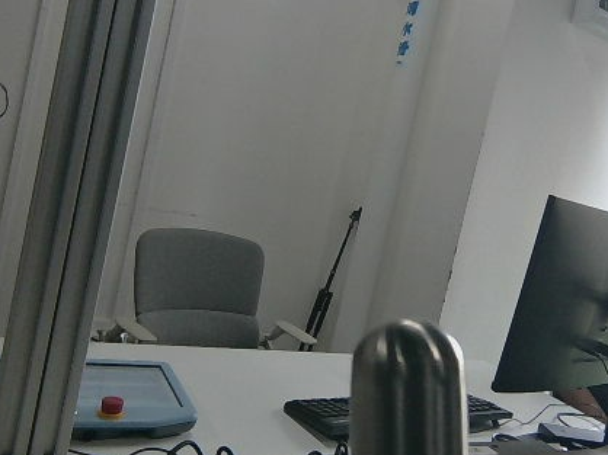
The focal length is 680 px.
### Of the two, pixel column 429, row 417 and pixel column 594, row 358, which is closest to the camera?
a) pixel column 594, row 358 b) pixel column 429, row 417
b

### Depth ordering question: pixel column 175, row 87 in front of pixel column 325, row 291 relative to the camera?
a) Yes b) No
a

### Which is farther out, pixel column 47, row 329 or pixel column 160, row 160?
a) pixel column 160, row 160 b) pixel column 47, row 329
a

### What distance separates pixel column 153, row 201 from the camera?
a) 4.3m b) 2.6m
b

